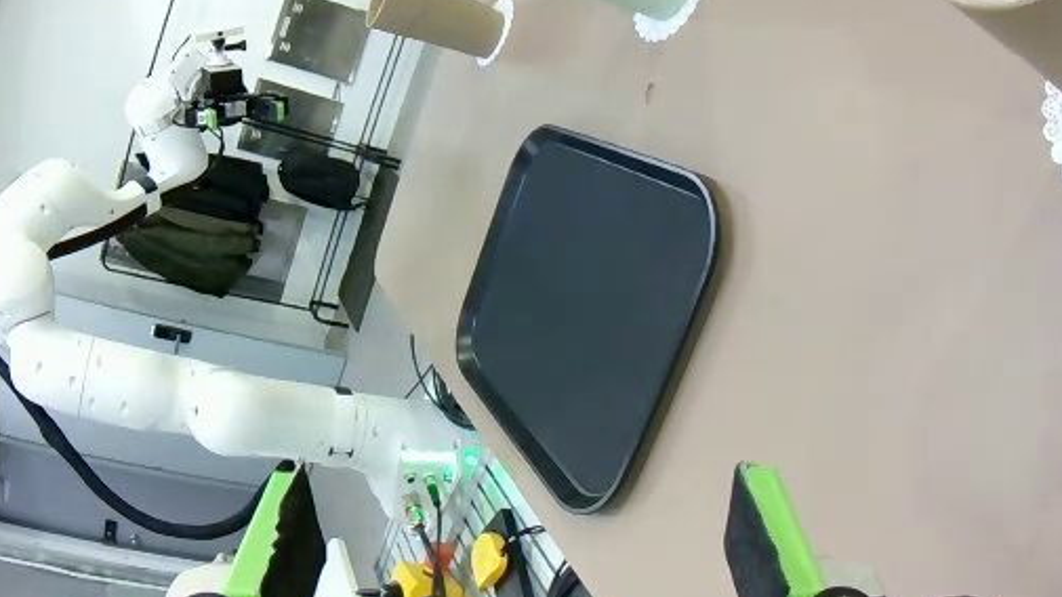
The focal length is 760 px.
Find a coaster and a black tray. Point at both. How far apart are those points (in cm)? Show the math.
Coaster: at (650, 28), depth: about 61.6 cm
Black tray: at (598, 257), depth: about 61.2 cm
Offset across the image: about 20.3 cm
Depth offset = 61.6 - 61.2 = 0.4 cm
Total distance = sqrt(offset across the image^2 + depth offset^2) = sqrt(20.3^2 + 0.4^2) = 20.3 cm
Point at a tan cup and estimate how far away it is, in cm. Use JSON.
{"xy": [417, 7], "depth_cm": 86.5}
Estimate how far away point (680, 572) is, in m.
0.448
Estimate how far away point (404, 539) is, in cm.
108.9
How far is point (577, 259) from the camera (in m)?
0.642
